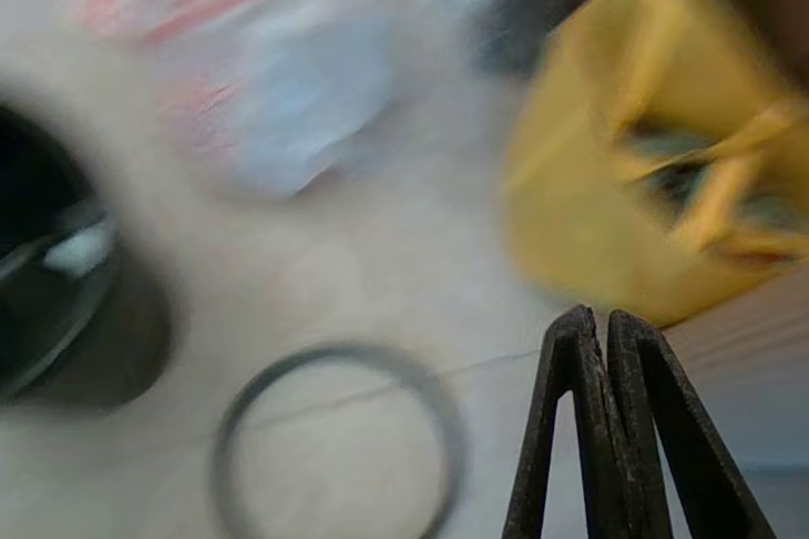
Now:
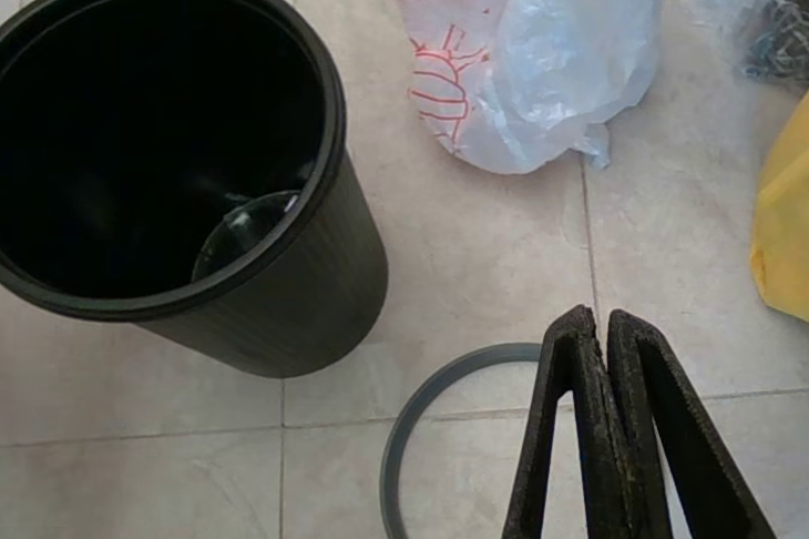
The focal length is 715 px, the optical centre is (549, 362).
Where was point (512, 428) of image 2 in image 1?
[323, 421]
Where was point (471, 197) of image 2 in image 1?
[244, 216]
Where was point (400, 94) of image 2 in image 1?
[151, 121]
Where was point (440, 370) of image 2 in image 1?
[248, 383]
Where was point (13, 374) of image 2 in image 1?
out of view
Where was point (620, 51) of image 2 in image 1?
[358, 83]
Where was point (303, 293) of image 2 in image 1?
[106, 359]
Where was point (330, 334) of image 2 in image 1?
[136, 376]
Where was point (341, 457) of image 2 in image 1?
[170, 477]
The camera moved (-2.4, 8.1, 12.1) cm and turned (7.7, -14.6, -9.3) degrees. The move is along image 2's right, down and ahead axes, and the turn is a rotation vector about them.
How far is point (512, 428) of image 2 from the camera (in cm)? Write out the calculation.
In image 1: (323, 421)
Lens distortion: small
Without the rotation = (323, 421) rotated by (-7.7, 14.6, 9.3) degrees = (496, 492)
Parallax in y = 492 - 428 = 64 px
Pixels from centre = 492 - 362 = 130 px
Depth = (focal length · move down - pixels from centre · move ahead) / parallax = (715 · 8.1 - 130 · 12.1) / 64 = (5791.5 - 1573) / 64 = 4218.5 / 64 = 65.9 cm
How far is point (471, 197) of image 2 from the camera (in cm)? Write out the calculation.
In image 1: (244, 216)
Lens distortion: small
Without the rotation = (244, 216) rotated by (-7.7, 14.6, 9.3) degrees = (463, 291)
Parallax in y = 291 - 197 = 94 px
Pixels from centre = 291 - 362 = -71 px
Depth = (focal length · move down - pixels from centre · move ahead) / parallax = (715 · 8.1 - (-71) · 12.1) / 94 = (5791.5 - (-859.1)) / 94 = 6650.6 / 94 = 70.8 cm
